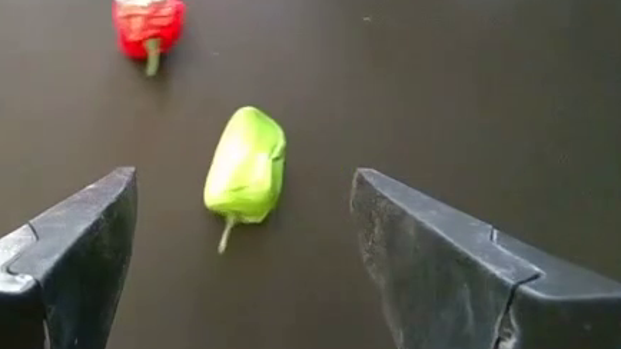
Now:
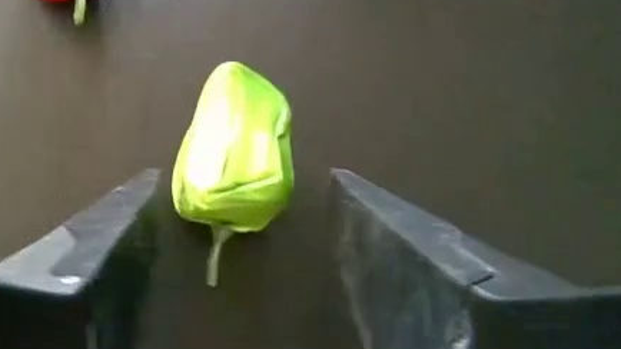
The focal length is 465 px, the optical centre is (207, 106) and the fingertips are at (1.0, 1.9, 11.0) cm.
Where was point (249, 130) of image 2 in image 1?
[254, 154]
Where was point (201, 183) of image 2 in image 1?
[215, 188]
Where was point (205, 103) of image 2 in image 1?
[227, 134]
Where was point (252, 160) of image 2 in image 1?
[253, 173]
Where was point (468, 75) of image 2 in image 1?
[454, 117]
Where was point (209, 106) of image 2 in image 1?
[229, 136]
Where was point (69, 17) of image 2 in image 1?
[145, 72]
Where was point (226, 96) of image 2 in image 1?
[241, 130]
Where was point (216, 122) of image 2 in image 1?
[232, 147]
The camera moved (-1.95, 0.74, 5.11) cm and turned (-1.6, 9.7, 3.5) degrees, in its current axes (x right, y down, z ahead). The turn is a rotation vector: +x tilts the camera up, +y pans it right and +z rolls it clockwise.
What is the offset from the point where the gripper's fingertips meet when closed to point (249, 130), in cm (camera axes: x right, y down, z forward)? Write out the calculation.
Same point in image 1: (254, 154)
Lens distortion: small
Without the rotation = (254, 154) rotated by (1.6, -9.7, -3.5) degrees = (178, 140)
Shift in x = 178 − 249 = -71 px
Pixels from centre = 178 − 207 = -29 px
Depth = (focal length × move right − pixels from centre × move ahead) / shift = (465 × (-1.95) − (-29) × 5.11) / (-71) = (-906.75 − (-148.19)) / (-71) = -758.56 / (-71) = 10.7 cm
Right of the camera = (x − centre x) × depth / focal length = (249 − 207) × 10.7 / 465 = 1.0 cm
Down from the camera = (y − centre y) × depth / focal length = (130 − 106) × 10.7 / 465 = 0.6 cm
From the fingertips = (right, down, depth) − fingertips = (1.0, 0.6, 10.7) − (1.0, 1.9, 11.0) = (0.0, -1.3, -0.3) cm
Between the fingers? maybe
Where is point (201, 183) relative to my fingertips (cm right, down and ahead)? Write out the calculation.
Same point in image 1: (215, 188)
Lens distortion: small
Without the rotation = (215, 188) rotated by (1.6, -9.7, -3.5) degrees = (141, 177)
Shift in x = 141 − 201 = -60 px
Pixels from centre = 141 − 207 = -66 px
Depth = (focal length × move right − pixels from centre × move ahead) / shift = (465 × (-1.95) − (-66) × 5.11) / (-60) = (-906.75 − (-337.26)) / (-60) = -569.49 / (-60) = 9.5 cm
Right of the camera = (x − centre x) × depth / focal length = (201 − 207) × 9.5 / 465 = -0.1 cm
Down from the camera = (y − centre y) × depth / focal length = (183 − 106) × 9.5 / 465 = 1.6 cm
From the fingertips = (right, down, depth) − fingertips = (-0.1, 1.6, 9.5) − (1.0, 1.9, 11.0) = (-1.1, -0.3, -1.5) cm
Between the fingers? yes
